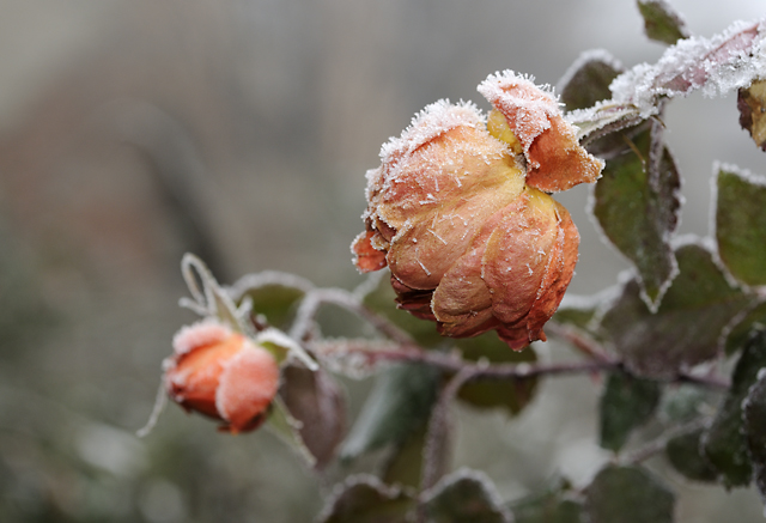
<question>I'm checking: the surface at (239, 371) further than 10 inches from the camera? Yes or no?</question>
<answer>No.</answer>
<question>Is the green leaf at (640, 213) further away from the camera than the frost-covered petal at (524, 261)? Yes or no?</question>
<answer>Yes.</answer>
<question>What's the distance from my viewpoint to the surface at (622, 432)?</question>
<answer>Approx. 23.8 centimetres.</answer>
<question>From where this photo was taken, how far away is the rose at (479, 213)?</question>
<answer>Approx. 13.9 centimetres.</answer>
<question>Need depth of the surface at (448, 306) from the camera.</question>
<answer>Approx. 14.1 centimetres.</answer>
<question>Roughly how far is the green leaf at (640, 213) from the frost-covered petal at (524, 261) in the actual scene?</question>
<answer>Approx. 5.8 centimetres.</answer>
